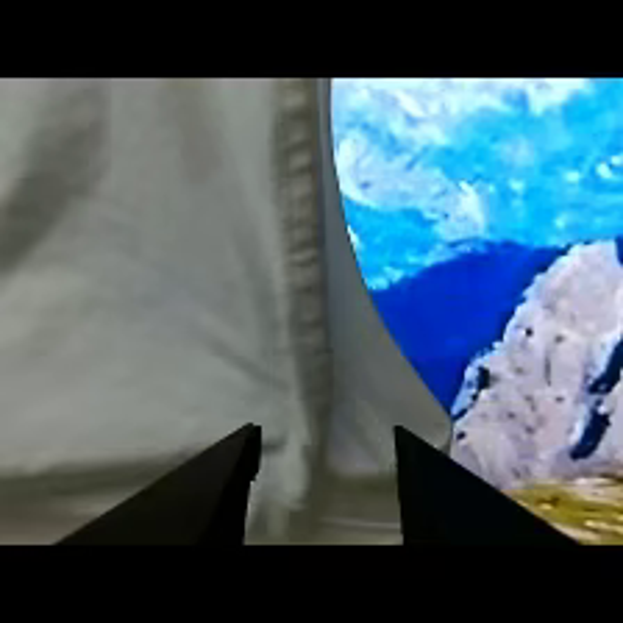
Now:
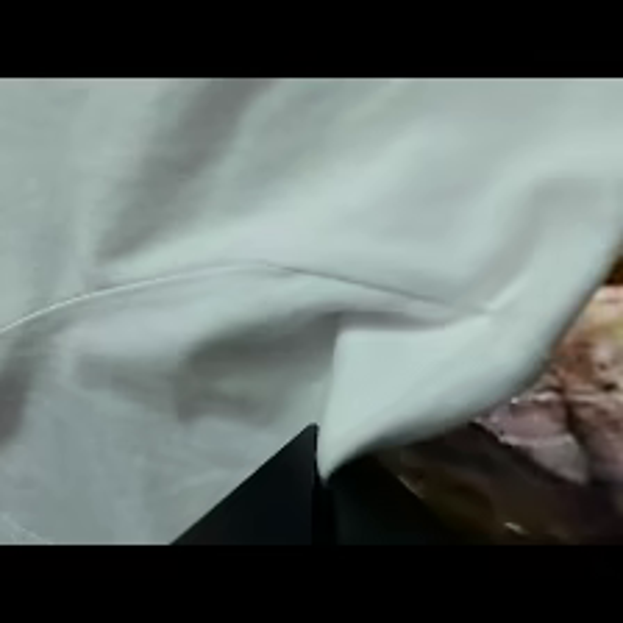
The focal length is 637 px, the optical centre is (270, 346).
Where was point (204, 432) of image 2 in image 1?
out of view
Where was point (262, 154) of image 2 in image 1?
out of view
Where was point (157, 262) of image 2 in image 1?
out of view
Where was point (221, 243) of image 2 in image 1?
out of view
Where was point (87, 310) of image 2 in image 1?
out of view
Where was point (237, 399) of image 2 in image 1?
out of view
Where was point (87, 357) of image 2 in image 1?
out of view
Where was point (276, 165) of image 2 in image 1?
out of view
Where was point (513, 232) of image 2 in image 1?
out of view
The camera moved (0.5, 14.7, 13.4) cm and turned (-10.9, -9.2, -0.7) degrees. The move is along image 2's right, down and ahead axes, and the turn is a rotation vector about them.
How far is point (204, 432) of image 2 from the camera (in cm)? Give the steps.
Match in image 1: out of view, so can't triangulate
Depth by eye ≈ 19.2 cm
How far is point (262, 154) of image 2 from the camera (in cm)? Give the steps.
Match in image 1: out of view, so can't triangulate
Depth by eye ≈ 15.1 cm
